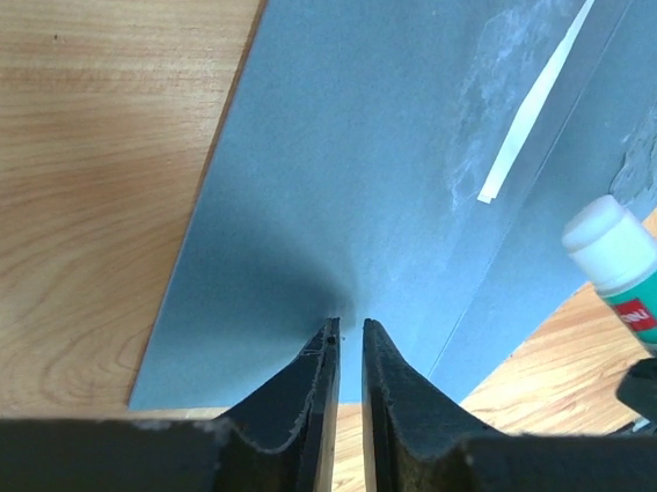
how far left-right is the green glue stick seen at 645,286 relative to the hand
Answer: 6.9 centimeters right
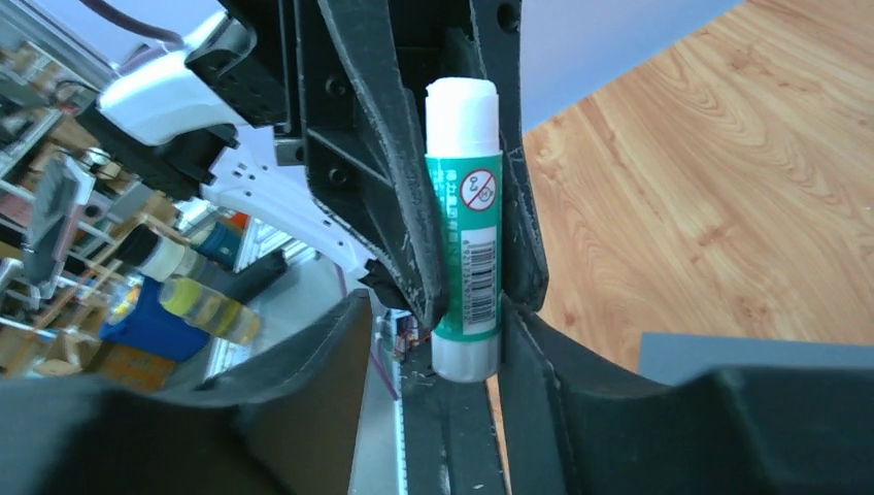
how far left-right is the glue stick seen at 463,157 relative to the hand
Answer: 1.3 centimeters right
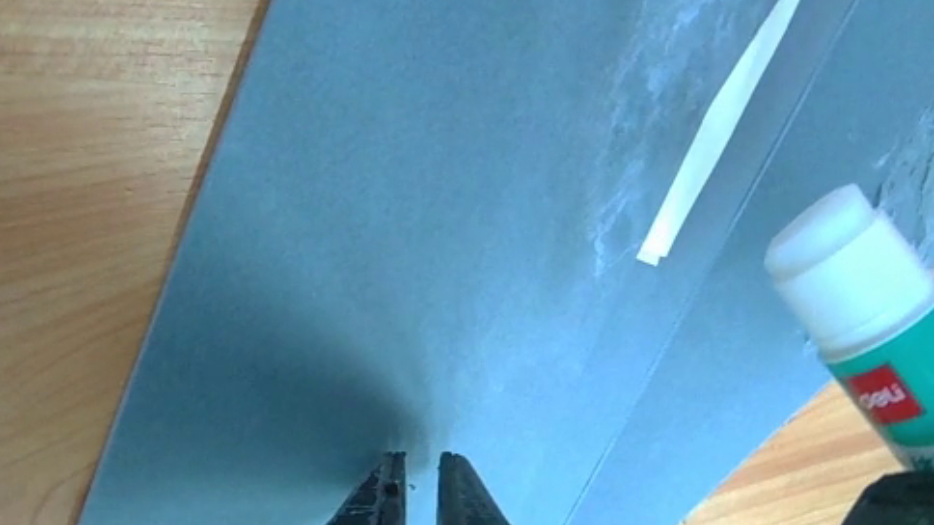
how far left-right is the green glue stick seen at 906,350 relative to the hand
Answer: 6.5 centimeters right
